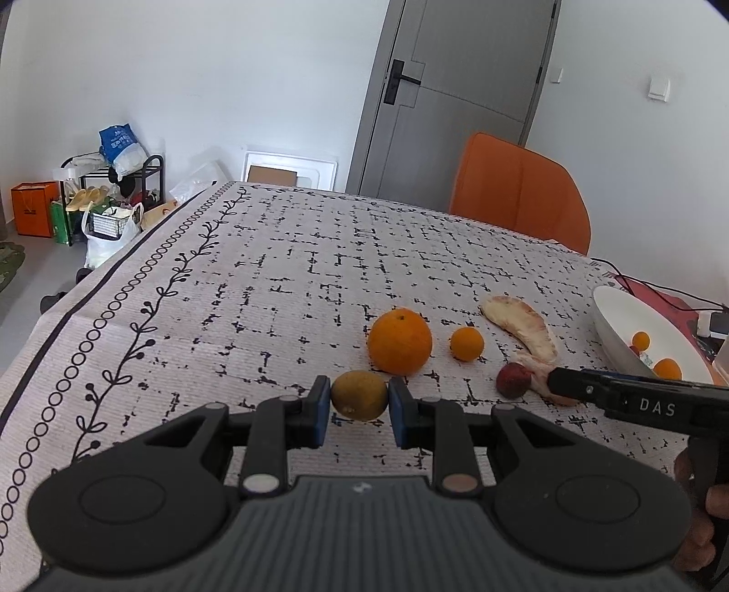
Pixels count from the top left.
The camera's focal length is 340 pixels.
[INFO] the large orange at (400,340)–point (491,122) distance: 6ft.
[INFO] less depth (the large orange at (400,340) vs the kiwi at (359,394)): The kiwi.
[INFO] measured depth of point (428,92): 5ft.
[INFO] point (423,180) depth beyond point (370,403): 5ft.
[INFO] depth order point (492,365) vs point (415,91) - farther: Point (415,91).
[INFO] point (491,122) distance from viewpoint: 5ft.
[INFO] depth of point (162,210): 5ft.
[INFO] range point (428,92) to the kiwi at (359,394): 6ft.
